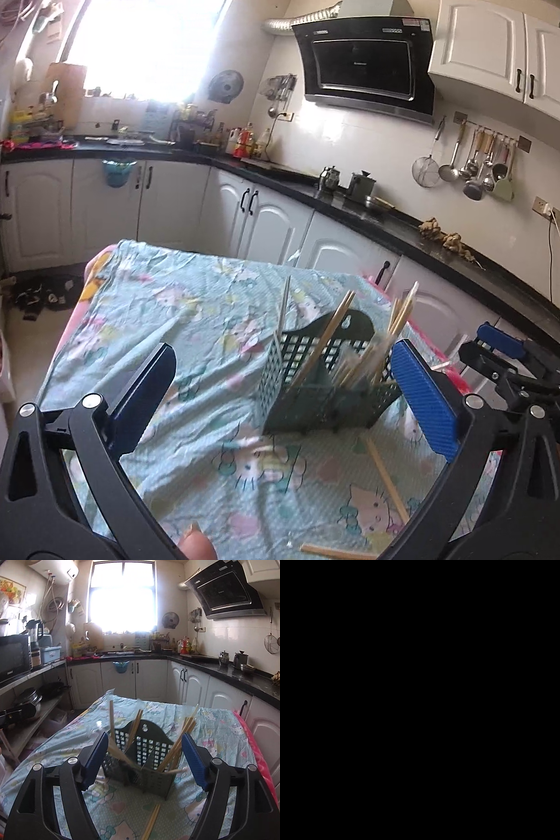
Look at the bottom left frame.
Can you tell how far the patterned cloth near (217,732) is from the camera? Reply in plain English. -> It's 0.443 m away.
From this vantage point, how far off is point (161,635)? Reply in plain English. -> The camera is 1.852 m from point (161,635).
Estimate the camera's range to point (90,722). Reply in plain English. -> That's 0.539 m.
